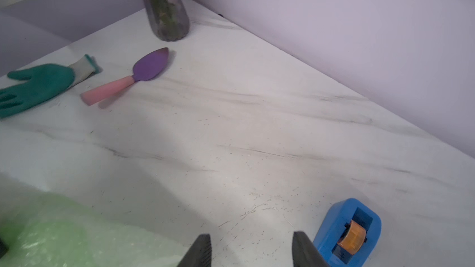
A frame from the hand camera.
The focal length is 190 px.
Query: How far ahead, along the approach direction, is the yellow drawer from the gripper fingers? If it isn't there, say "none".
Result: none
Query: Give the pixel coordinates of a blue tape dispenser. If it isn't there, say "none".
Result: (x=349, y=240)
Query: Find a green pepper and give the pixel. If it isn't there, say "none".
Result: none
